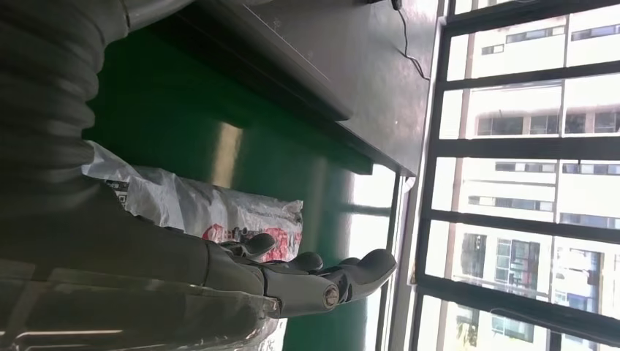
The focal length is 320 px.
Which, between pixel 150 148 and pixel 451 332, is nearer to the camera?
pixel 150 148

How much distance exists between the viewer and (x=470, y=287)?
227.6 centimetres

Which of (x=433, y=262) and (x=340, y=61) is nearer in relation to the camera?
(x=340, y=61)

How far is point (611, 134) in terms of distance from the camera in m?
1.94

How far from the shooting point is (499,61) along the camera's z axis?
7.626 ft

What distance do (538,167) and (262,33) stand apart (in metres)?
2.51

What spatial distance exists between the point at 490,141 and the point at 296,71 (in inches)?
97.24

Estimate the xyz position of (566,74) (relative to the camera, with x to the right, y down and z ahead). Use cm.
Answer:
(171.7, -70.0, 207.1)

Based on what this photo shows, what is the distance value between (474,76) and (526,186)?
2.998 feet

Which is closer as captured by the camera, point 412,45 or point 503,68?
point 412,45

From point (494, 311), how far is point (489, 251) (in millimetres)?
408

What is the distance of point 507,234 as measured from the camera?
7.274ft

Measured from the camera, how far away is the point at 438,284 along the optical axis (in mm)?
2408

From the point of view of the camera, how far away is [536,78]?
7.130 feet

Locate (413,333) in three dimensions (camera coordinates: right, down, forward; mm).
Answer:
(806, 1183, 2407)

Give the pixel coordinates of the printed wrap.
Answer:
(212, 208)

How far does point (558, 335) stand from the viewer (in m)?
1.97

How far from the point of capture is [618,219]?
1883 millimetres
